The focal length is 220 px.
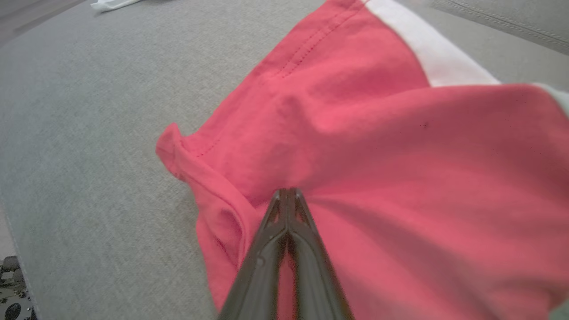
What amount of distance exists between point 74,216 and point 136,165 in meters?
0.052

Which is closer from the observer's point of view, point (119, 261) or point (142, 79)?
point (119, 261)

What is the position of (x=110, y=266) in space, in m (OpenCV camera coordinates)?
(-0.098, 0.050, 0.120)

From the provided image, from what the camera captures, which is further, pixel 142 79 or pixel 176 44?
pixel 176 44

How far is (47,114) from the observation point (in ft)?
0.623

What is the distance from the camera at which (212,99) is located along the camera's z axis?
163 millimetres

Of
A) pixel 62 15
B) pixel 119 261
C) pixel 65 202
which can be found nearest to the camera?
pixel 119 261

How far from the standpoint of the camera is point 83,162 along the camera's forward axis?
156 millimetres

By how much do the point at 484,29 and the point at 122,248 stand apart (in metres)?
0.352

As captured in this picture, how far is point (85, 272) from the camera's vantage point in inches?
4.80

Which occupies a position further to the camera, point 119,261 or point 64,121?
point 64,121

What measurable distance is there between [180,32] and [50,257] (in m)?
0.223

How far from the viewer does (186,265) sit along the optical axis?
113mm

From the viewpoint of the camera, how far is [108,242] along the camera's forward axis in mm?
126

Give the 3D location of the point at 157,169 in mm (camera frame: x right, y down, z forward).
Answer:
(-83, -6, 142)

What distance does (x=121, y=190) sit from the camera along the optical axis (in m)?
0.140

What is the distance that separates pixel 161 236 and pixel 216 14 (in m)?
0.237

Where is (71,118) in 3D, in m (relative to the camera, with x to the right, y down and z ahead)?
(-0.183, -0.051, 0.180)

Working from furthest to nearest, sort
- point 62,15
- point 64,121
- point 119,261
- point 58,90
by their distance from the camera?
1. point 62,15
2. point 58,90
3. point 64,121
4. point 119,261

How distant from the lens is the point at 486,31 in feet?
0.649

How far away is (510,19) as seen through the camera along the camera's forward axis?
0.302 metres

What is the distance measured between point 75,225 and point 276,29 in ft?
0.735

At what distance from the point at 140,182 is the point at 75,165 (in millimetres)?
66
